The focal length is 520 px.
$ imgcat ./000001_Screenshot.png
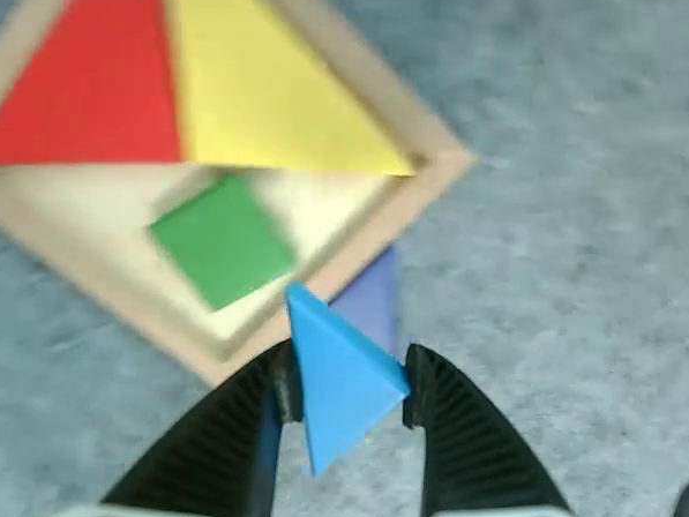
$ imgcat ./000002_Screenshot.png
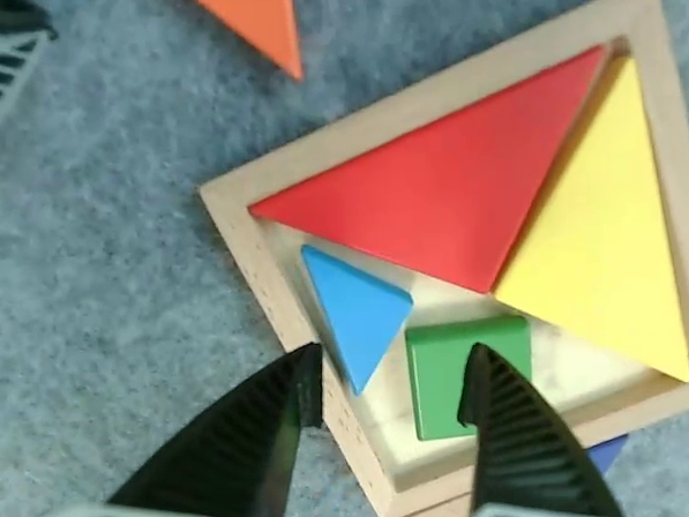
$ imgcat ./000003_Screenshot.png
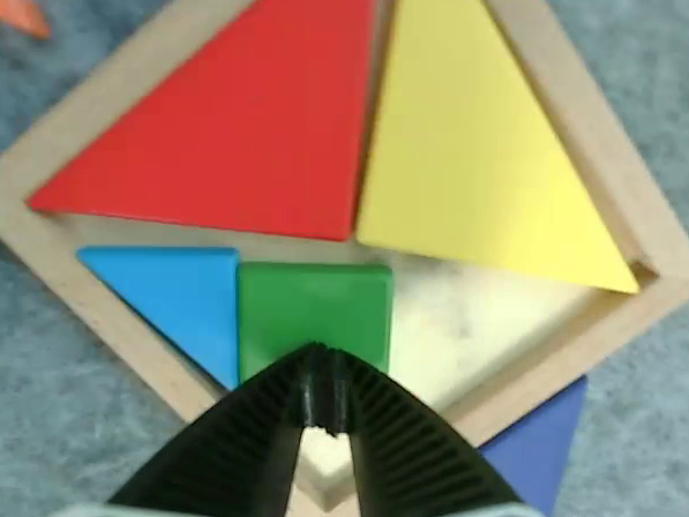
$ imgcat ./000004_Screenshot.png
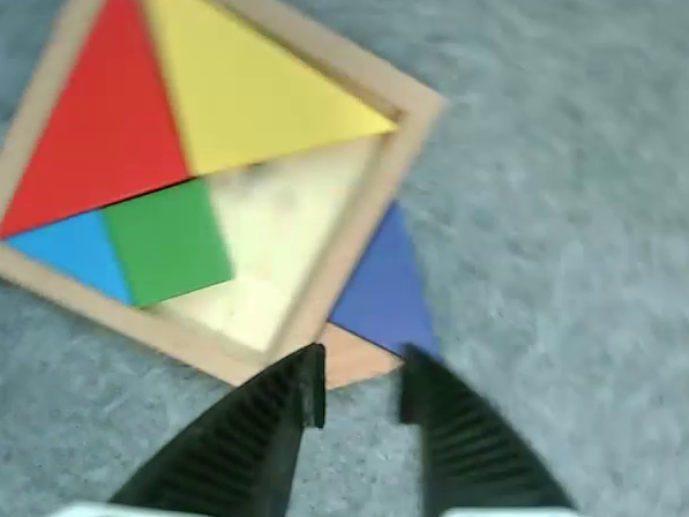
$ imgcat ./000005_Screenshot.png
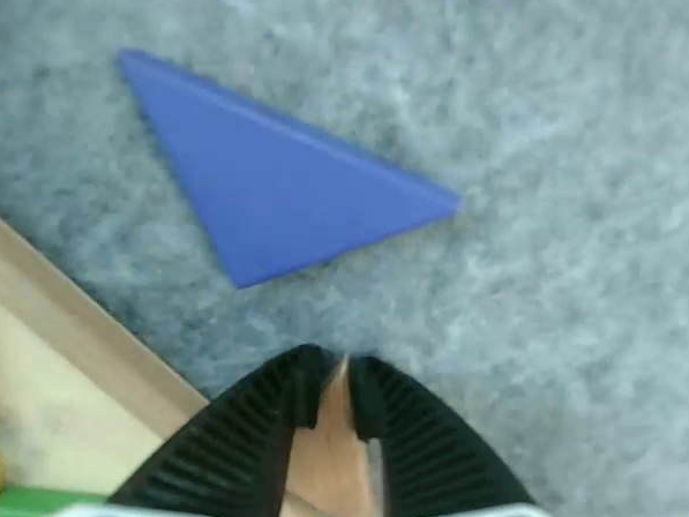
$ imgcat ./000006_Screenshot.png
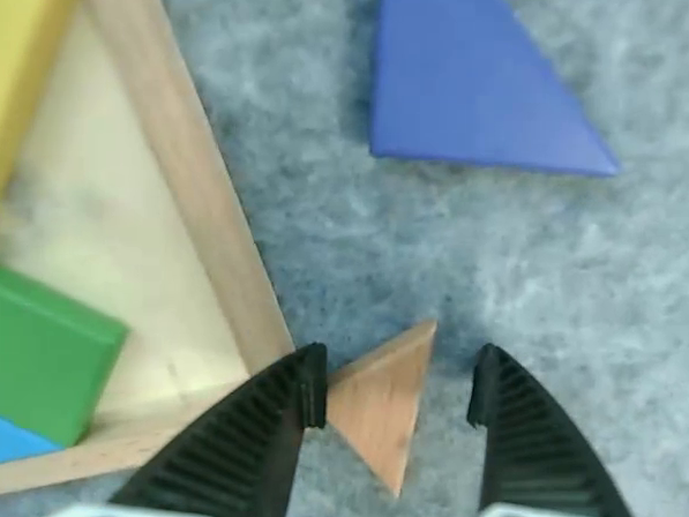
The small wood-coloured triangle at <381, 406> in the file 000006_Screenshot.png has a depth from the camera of 11.3 cm.
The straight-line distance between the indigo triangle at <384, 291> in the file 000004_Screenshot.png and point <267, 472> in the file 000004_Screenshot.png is 9.9 cm.
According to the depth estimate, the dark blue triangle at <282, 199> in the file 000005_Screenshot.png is 9.5 cm from the camera.
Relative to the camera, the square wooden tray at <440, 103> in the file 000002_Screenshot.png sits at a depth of 12.6 cm.
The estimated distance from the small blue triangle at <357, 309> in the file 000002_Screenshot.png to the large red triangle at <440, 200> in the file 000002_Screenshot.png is 3.7 cm.
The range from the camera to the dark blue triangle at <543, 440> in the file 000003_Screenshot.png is 13.0 cm.
